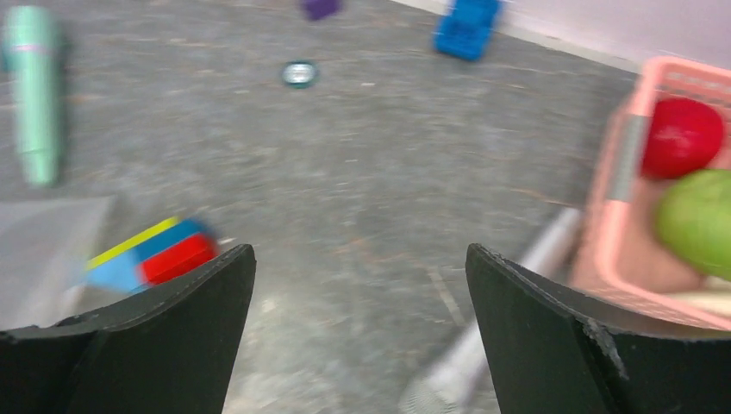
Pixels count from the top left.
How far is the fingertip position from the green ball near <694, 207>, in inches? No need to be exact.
Estimated at 12 in.
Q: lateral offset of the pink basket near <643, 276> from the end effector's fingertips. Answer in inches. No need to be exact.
Close to 10 in to the right.
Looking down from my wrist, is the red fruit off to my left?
Nope.
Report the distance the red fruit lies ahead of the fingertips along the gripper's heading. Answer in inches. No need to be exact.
6 in in the pointing direction.
